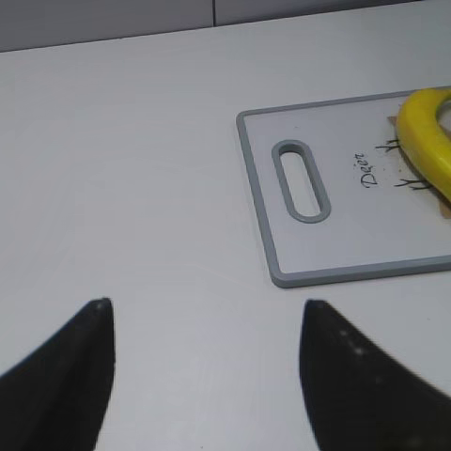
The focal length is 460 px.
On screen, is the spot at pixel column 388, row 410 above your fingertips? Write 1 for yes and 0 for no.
0
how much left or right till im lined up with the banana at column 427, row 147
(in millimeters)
Right 206 mm
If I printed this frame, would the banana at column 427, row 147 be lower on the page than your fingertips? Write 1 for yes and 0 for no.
0
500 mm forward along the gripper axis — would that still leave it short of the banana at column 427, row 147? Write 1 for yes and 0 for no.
0
